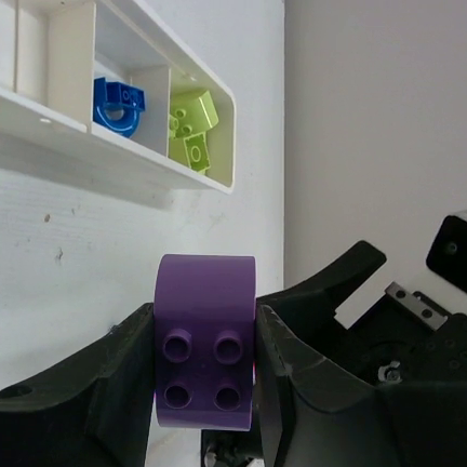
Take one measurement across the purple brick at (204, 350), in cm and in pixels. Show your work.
Actual size ≈ 5.6 cm
Opposite edges: (204, 256), (204, 427)
Apparent size = 427 − 256 = 171 px
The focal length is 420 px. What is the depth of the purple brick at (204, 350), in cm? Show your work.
Distance = focal length × actual size / apparent size = 420 × 5.6 / 171 = 13.8 cm
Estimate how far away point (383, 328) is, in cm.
26.4
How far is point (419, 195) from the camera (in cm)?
73.3
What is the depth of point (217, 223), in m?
0.515
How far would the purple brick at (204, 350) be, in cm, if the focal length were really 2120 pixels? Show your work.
Distance = focal length × actual size / apparent size = 2120 × 5.6 / 171 = 69.4 cm
